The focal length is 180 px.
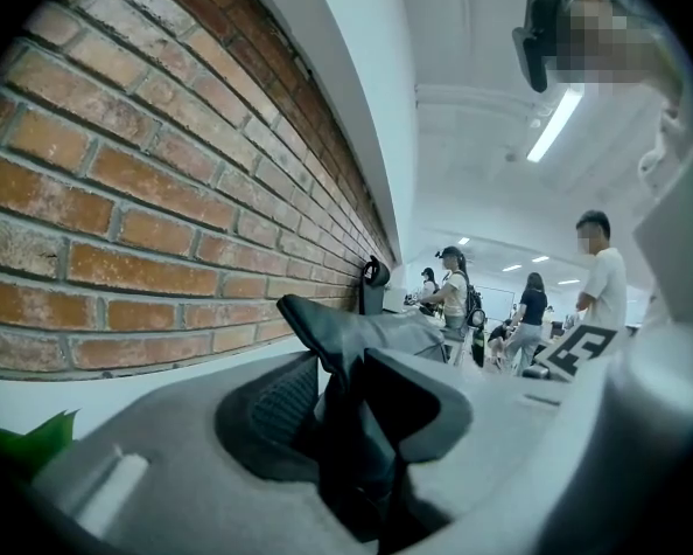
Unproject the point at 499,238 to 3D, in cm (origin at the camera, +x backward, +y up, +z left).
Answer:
(-224.5, 57.6, -243.0)

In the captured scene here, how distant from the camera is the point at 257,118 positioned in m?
0.237

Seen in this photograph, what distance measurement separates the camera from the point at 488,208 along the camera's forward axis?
2330mm

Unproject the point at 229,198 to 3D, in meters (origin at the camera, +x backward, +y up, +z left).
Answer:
(-0.252, 0.135, 0.202)

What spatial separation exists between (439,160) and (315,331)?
10.774 ft

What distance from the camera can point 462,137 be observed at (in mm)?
1695

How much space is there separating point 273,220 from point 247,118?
21.3cm

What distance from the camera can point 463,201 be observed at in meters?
2.463

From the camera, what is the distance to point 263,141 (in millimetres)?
271

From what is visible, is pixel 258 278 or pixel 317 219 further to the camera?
pixel 317 219

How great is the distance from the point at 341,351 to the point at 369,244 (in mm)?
1078

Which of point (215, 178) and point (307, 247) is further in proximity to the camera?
point (307, 247)

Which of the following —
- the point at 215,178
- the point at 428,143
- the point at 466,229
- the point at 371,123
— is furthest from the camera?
the point at 466,229

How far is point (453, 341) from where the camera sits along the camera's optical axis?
1173 mm

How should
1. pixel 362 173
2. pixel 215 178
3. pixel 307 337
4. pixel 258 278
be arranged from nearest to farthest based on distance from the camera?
pixel 307 337 < pixel 215 178 < pixel 258 278 < pixel 362 173

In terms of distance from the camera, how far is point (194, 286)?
9.18 inches

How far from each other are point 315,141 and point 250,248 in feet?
1.134

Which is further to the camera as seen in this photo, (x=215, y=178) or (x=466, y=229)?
(x=466, y=229)

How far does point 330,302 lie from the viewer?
2.508 ft

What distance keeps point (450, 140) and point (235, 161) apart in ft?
9.300

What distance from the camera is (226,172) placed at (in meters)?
0.232

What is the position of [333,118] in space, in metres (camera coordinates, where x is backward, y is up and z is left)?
(-0.433, 0.499, 0.040)

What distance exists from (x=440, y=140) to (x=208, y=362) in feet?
10.082
